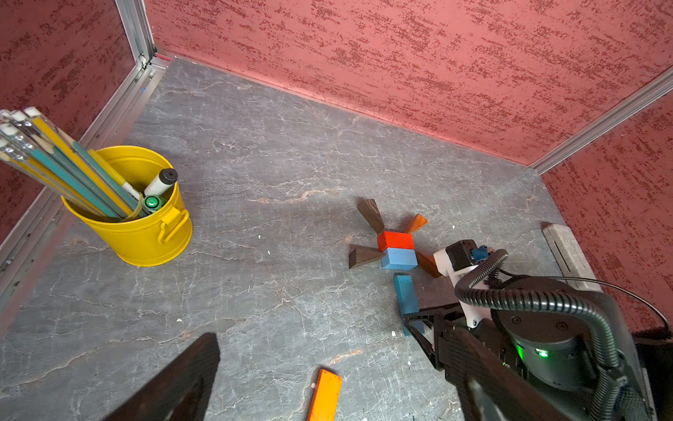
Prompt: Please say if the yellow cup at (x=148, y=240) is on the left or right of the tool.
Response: Left.

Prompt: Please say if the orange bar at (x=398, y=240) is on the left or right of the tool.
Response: Right.

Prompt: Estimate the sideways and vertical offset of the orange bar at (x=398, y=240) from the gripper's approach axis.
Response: Right: 11.8 cm, down: 15.7 cm.

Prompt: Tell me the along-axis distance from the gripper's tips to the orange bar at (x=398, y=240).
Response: Approx. 30.1 cm.

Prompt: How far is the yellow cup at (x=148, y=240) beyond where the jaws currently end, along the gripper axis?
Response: Approx. 15.5 cm.

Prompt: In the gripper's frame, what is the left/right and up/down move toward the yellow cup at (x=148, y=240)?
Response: Left: 20.5 cm, down: 5.9 cm.

